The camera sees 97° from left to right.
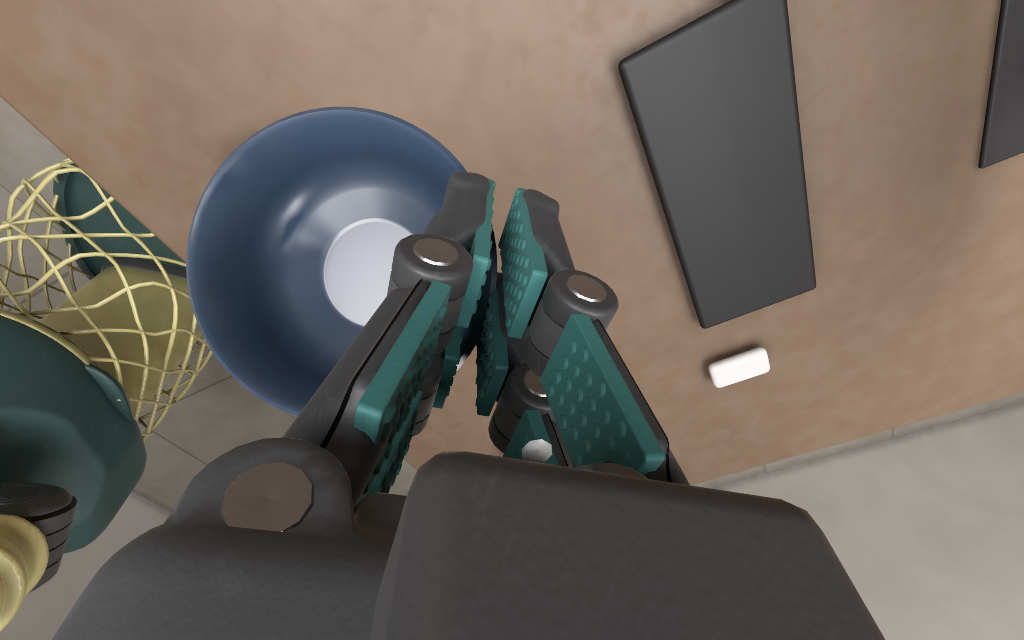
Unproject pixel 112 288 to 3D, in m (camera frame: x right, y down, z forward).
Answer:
(-1.010, -0.080, 1.154)

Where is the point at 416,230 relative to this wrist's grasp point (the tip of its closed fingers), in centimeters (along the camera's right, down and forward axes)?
(-2.9, -2.4, 4.2)

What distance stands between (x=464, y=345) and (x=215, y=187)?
0.094 m

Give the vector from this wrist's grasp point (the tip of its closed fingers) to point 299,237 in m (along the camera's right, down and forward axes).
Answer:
(-0.073, -0.021, 0.040)

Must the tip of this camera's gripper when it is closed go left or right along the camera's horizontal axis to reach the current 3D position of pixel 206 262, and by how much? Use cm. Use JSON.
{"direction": "left", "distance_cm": 9.2}

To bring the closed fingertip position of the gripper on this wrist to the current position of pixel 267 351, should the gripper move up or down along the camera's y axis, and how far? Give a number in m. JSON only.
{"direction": "down", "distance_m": 0.022}

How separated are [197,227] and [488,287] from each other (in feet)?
0.312

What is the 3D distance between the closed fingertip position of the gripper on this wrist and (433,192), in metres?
0.053

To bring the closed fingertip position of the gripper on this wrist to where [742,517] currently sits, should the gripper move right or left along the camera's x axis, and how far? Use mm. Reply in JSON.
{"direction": "right", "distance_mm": 25}

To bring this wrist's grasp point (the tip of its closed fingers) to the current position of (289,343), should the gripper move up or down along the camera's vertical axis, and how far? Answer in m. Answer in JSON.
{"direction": "down", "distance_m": 0.020}

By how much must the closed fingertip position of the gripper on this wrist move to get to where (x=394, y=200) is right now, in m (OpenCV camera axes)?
(-0.037, -0.035, 0.040)

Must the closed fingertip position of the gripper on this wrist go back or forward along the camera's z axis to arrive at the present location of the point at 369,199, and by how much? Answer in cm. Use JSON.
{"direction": "forward", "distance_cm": 4.0}

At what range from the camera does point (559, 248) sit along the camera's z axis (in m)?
0.111

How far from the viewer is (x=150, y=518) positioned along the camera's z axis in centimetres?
233.6

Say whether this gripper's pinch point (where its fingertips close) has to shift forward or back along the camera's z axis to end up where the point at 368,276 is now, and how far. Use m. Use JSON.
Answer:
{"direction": "forward", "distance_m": 0.044}

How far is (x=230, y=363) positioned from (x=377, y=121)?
0.090 meters

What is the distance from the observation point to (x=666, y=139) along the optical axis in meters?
0.560

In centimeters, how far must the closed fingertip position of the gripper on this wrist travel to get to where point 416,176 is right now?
5.8

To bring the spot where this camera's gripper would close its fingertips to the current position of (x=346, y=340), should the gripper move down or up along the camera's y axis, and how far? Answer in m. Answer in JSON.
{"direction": "down", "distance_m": 0.019}

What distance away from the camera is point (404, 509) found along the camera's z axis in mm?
29
